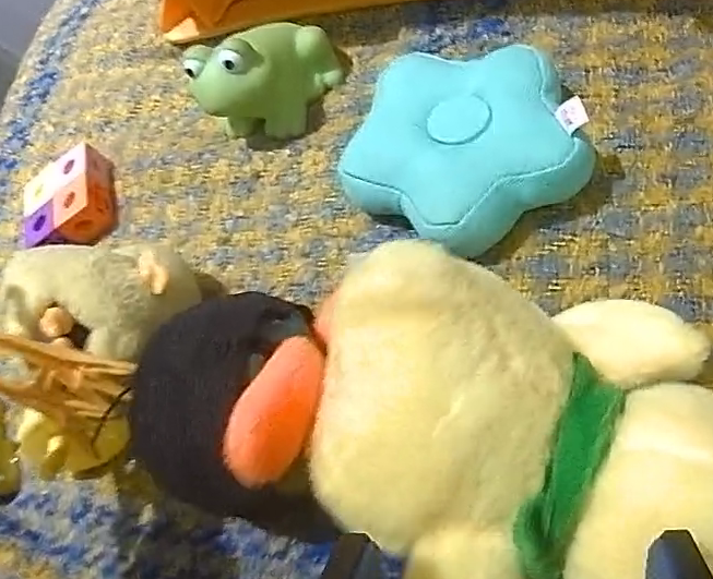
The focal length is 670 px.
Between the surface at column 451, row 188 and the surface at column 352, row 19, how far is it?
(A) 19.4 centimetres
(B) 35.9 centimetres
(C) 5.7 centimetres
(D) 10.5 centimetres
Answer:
D
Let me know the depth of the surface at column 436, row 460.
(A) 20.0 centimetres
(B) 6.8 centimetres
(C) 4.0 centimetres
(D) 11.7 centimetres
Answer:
D
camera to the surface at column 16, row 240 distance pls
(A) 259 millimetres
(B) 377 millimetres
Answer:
A
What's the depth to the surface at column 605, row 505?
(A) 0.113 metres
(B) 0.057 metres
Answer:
A
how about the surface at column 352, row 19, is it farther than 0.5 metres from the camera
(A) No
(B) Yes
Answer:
A
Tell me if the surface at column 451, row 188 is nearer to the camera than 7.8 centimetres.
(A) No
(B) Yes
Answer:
A
